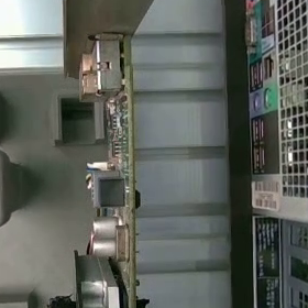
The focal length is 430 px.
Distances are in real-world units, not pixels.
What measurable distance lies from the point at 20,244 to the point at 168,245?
10.4cm

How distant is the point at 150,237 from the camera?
30.6 cm

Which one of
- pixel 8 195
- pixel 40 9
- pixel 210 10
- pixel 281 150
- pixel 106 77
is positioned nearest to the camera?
pixel 106 77

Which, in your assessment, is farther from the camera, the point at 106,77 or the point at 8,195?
the point at 8,195

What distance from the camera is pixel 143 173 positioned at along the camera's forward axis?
307mm

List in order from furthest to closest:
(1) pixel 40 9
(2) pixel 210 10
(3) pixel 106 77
(2) pixel 210 10 → (1) pixel 40 9 → (3) pixel 106 77

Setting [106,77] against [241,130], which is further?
[241,130]

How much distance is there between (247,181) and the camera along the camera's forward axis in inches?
11.88

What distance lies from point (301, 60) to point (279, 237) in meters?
0.119

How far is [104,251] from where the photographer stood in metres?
0.147

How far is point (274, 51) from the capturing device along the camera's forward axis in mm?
272

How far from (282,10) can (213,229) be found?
145 mm

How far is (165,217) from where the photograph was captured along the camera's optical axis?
0.309 meters

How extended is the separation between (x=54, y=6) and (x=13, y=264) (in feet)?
0.594

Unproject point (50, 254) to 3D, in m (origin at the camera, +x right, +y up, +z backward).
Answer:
(-0.071, -0.069, -0.287)

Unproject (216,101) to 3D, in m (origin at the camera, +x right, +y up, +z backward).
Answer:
(0.042, 0.036, -0.319)

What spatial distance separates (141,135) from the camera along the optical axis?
30.8 centimetres

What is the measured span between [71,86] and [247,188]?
0.136 metres

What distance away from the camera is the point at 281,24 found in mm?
268

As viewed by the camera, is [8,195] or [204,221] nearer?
[8,195]

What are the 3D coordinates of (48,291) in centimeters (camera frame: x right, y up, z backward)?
(-7.1, -9.5, -28.4)

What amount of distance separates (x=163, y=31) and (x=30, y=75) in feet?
0.321

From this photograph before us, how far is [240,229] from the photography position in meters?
0.300
